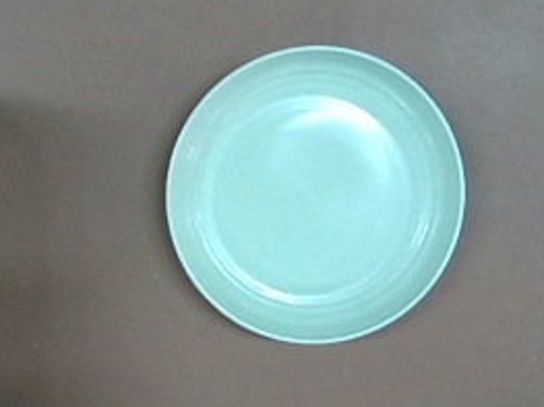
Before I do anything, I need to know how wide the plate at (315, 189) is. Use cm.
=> 19.9 cm.
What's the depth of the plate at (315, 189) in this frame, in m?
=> 0.547 m.
